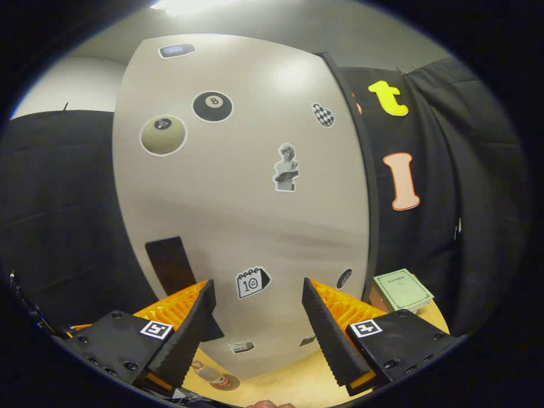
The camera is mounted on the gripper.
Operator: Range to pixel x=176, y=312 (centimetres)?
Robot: about 8.1 centimetres
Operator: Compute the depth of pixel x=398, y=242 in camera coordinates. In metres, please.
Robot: about 0.753 metres
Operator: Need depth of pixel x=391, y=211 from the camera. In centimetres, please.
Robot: about 74.6 centimetres
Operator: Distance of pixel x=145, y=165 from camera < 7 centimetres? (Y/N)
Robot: N
